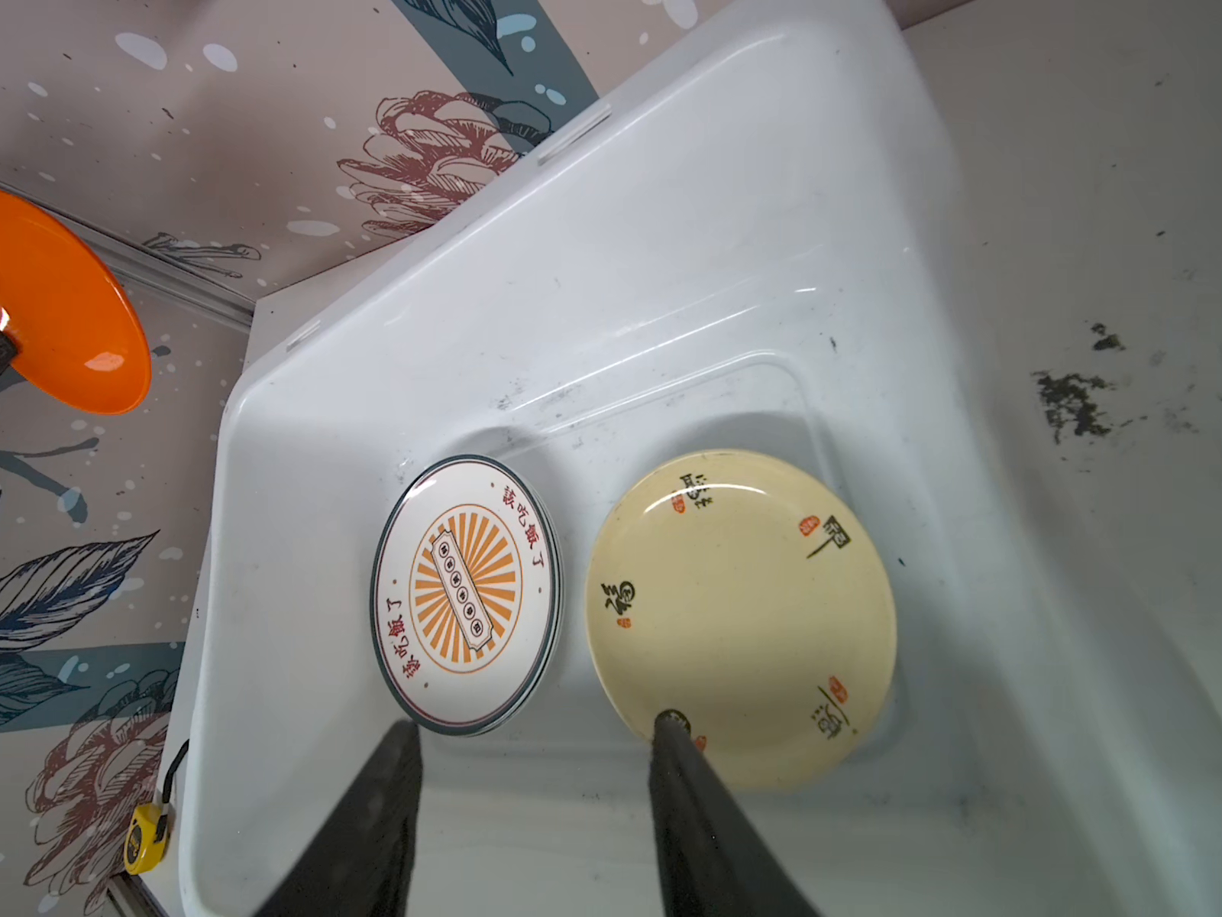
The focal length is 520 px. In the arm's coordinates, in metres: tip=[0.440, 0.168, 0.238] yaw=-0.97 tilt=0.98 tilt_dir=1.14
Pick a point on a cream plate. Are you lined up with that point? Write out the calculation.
Cream plate: at (740, 611)
Going straight down, the gripper lands at: (786, 677)
Error right in the image ≈ -0.018 m
Error up in the image ≈ 0.028 m
Image right, in the arm's axes = (cos(yaw), sin(yaw)) = (cos(-0.97), sin(-0.97)) = (0.565, -0.825)
Image up, in the arm's axes = (-sin(yaw), cos(yaw)) = (0.825, 0.565)
Move = error right * image right + error up * image up = -0.018 * (0.565, -0.825) + 0.028 * (0.825, 0.565) = (0.013, 0.031) m
New position = tip + move = (0.440, 0.168) + (0.013, 0.031) = (0.453, 0.199) m
Length of the move = sqrt(0.013^2 + 0.031^2) = 0.034 m
Lined up (within 0.02 m)? 0.034 >= 0.02, so no
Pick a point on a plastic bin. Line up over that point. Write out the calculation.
Plastic bin: at (677, 277)
Going straight down, the gripper lands at: (786, 677)
Error right in the image ≈ -0.017 m
Error up in the image ≈ 0.193 m
Image right, in the arm's axes = (cos(yaw), sin(yaw)) = (cos(-0.97), sin(-0.97)) = (0.565, -0.825)
Image up, in the arm's axes = (-sin(yaw), cos(yaw)) = (0.825, 0.565)
Move = error right * image right + error up * image up = -0.017 * (0.565, -0.825) + 0.193 * (0.825, 0.565) = (0.150, 0.123) m
New position = tip + move = (0.440, 0.168) + (0.150, 0.123) = (0.590, 0.291) m
Length of the move = sqrt(0.150^2 + 0.123^2) = 0.194 m
Lined up before moving (within 0.02 m)? 0.194 >= 0.02, so no
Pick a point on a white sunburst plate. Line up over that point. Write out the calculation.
White sunburst plate: at (467, 593)
Going straight down, the gripper lands at: (786, 677)
Error right in the image ≈ -0.207 m
Error up in the image ≈ 0.047 m
Image right, in the arm's axes = (cos(yaw), sin(yaw)) = (cos(-0.97), sin(-0.97)) = (0.565, -0.825)
Image up, in the arm's axes = (-sin(yaw), cos(yaw)) = (0.825, 0.565)
Move = error right * image right + error up * image up = -0.207 * (0.565, -0.825) + 0.047 * (0.825, 0.565) = (-0.078, 0.197) m
New position = tip + move = (0.440, 0.168) + (-0.078, 0.197) = (0.362, 0.365) m
Length of the move = sqrt((-0.078)^2 + 0.197^2) = 0.212 m
Lined up before moving (within 0.02 m)? 0.212 >= 0.02, so no
